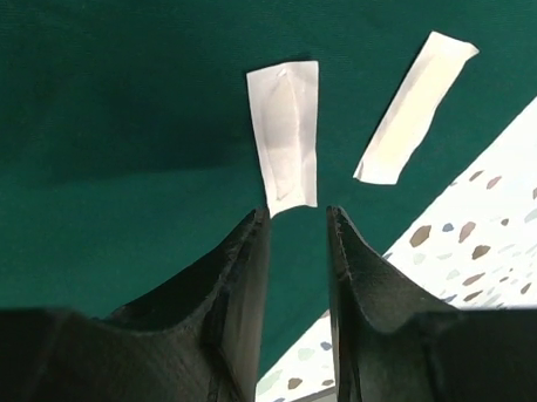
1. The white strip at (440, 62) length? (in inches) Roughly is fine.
3 inches
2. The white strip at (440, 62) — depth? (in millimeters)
173 millimeters
